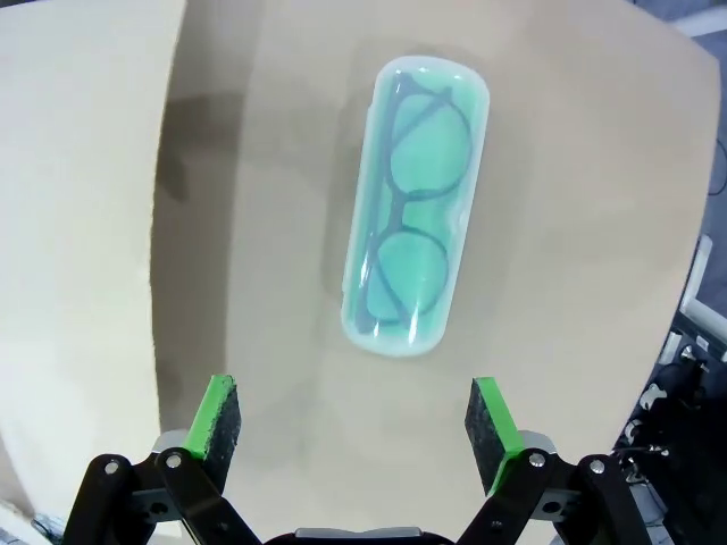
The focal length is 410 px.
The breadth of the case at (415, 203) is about 62 mm.
